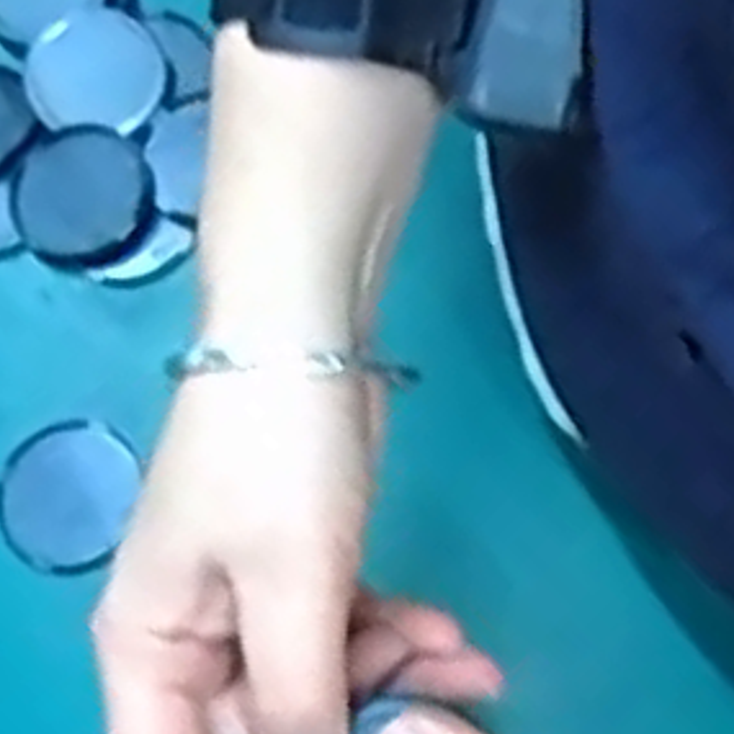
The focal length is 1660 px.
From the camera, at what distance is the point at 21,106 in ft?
2.02

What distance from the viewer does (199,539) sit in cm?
37.5

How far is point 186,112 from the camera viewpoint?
24.22 inches

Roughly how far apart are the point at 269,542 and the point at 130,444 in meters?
0.22

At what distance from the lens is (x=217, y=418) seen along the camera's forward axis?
1.267 feet

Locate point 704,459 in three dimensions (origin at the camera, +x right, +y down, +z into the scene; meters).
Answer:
(0.079, 0.022, 0.388)

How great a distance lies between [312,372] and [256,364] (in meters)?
0.01

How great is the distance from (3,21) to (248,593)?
333mm

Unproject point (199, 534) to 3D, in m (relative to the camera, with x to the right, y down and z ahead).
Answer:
(-0.037, 0.037, 0.375)

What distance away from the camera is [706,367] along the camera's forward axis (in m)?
0.35

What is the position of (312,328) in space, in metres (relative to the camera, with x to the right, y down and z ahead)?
(-0.012, -0.009, 0.382)

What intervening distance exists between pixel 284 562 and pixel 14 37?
12.76 inches

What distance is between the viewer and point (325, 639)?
0.37m

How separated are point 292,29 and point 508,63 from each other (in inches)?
1.98

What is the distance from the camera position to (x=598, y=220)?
0.39 m

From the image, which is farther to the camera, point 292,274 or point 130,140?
point 130,140

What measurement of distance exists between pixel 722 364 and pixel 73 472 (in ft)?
0.97

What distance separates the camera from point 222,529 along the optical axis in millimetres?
375

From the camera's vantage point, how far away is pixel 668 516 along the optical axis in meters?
0.44
